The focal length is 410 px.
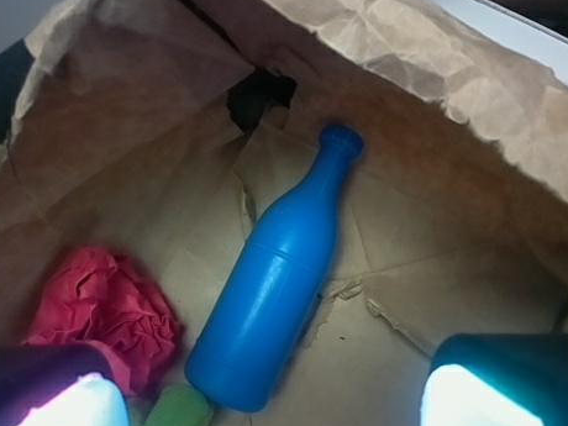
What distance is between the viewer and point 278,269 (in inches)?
5.62

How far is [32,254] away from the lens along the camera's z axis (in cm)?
13.7

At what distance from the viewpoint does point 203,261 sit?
0.173 metres

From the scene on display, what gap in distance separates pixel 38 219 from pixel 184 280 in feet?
0.205

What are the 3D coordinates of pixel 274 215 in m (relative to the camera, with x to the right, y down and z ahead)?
(-0.003, 0.001, 0.150)

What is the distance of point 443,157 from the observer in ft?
0.543

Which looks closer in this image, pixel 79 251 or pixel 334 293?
pixel 79 251

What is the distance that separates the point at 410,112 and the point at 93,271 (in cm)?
12.4

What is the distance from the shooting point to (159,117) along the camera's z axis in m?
0.125

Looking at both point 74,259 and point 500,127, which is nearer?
point 500,127

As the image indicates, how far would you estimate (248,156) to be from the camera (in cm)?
18.0

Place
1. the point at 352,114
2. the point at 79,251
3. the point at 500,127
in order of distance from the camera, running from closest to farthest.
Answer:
the point at 500,127, the point at 79,251, the point at 352,114

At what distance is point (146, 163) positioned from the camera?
0.534 feet

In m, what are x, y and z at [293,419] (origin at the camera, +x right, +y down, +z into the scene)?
(0.004, 0.081, 0.156)

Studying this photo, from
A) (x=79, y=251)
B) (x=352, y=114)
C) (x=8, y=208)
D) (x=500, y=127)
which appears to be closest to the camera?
(x=500, y=127)

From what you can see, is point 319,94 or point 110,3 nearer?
point 110,3

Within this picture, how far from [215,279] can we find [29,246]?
7.2cm

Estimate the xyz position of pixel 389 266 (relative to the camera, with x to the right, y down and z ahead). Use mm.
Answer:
(44, 22, 173)

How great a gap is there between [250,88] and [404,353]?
0.410 feet

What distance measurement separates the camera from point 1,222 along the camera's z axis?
118 mm

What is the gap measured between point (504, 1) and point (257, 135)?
1.217ft

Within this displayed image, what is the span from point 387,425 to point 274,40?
143 millimetres

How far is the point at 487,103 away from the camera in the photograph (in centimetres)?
6.4
